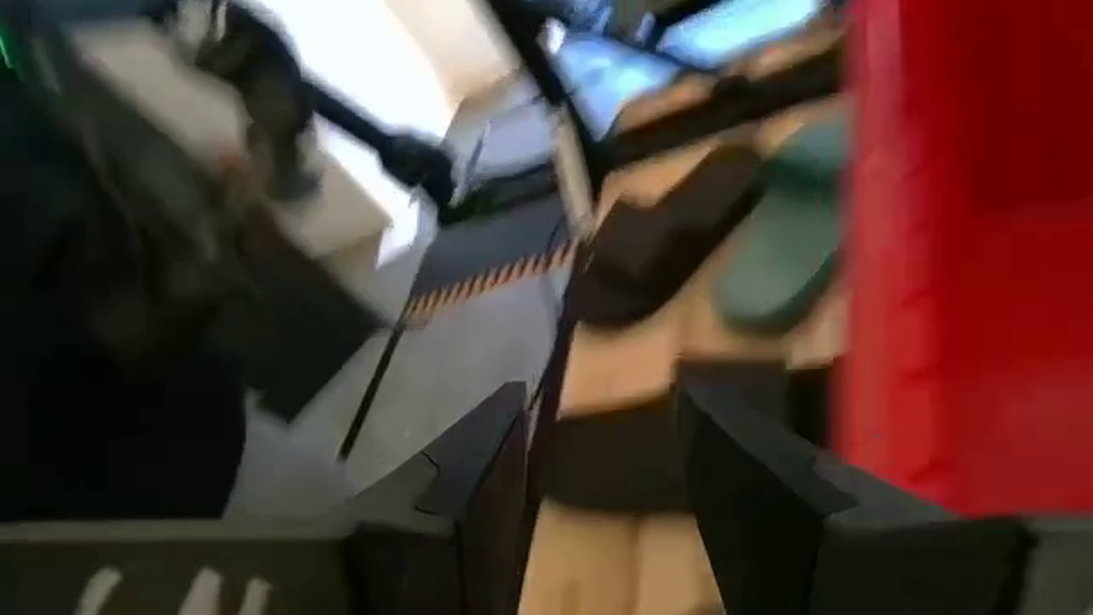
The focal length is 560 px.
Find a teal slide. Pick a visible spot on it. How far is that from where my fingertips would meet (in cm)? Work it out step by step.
Where the fingertips would meet: at (608, 404), depth ≈ 10.9 cm
Teal slide: at (772, 282), depth ≈ 45.9 cm
Ahead = object depth - fingertip depth = 45.9 - 10.9 = 35.0 cm
Right of the fingertips ≈ 17.0 cm
Down from the fingertips ≈ -4.1 cm
Distance = √(ahead² + right² + down²) = √(35.0² + 17.0² + (-4.1)²) = 39.1 cm
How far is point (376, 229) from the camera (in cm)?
332.5
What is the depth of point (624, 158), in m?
0.71
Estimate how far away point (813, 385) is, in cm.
38.2
